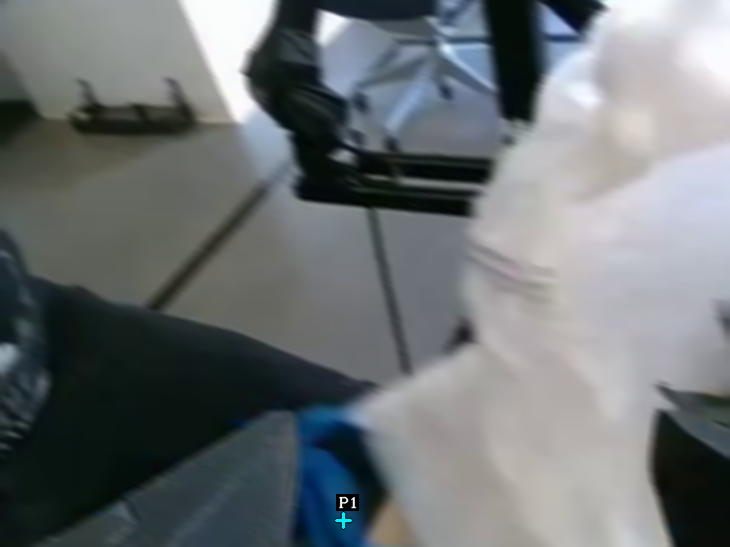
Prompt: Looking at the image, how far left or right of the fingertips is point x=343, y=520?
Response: 0.060 m left.

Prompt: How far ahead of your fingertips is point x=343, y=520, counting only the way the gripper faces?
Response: 0.286 m.

